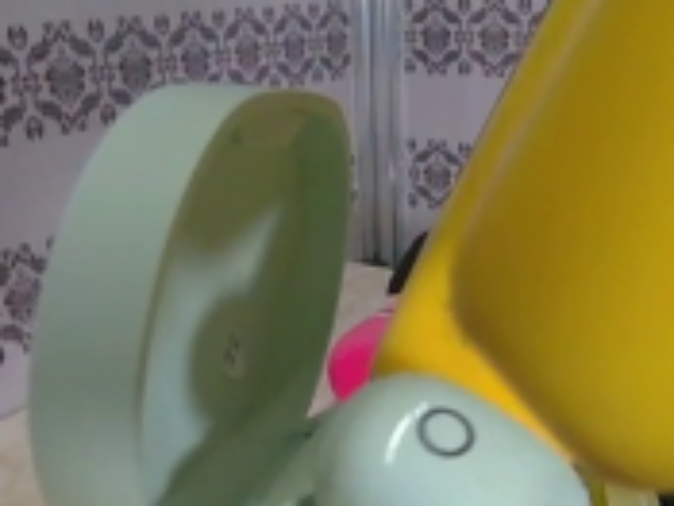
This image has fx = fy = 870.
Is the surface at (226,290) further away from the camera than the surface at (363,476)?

Yes

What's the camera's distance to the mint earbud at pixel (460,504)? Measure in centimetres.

5.7 cm, roughly.

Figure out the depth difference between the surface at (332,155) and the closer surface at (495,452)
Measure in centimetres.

The gap is 4.0 cm.

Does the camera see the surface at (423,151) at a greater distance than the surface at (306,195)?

Yes

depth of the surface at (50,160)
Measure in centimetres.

Close to 59.0 cm.

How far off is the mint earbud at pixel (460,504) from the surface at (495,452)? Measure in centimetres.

Estimated: 0.5 cm.

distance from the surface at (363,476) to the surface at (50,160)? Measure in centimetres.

56.8 cm

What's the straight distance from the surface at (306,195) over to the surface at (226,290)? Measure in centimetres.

roughly 1.8 cm

